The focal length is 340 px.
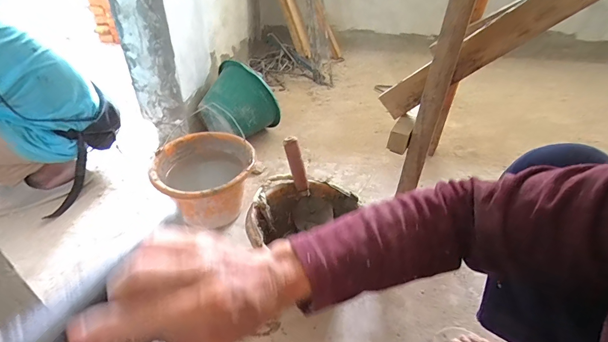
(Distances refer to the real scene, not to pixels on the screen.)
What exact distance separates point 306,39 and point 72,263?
131.3cm

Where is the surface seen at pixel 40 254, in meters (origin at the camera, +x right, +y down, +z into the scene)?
(-0.602, 0.191, 0.788)

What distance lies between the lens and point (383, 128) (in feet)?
4.305

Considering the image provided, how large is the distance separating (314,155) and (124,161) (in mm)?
589

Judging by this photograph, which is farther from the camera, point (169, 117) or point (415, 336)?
point (169, 117)

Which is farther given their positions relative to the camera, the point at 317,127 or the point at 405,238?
the point at 317,127

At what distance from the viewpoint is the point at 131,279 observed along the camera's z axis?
21.8 centimetres

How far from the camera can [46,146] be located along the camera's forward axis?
0.840 metres

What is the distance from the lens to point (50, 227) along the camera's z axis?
0.854 m

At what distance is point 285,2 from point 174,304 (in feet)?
5.006

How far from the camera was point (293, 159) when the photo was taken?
709mm

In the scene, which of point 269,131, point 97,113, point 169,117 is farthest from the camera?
point 269,131

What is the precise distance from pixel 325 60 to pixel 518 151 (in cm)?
90.8

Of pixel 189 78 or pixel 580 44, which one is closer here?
pixel 189 78

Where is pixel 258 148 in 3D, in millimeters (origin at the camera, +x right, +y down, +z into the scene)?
(-151, -76, 1143)

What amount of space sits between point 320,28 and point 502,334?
4.642 ft

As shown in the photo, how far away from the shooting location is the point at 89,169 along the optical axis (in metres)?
1.030

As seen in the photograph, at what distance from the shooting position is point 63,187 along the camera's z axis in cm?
94.6

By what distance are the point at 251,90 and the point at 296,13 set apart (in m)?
0.698

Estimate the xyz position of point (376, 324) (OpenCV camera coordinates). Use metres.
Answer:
(0.146, 0.306, 0.687)

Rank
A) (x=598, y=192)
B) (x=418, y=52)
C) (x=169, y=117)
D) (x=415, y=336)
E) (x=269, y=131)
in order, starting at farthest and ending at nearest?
(x=418, y=52), (x=269, y=131), (x=169, y=117), (x=415, y=336), (x=598, y=192)

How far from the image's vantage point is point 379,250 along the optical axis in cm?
32.8

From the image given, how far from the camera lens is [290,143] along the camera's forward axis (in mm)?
706
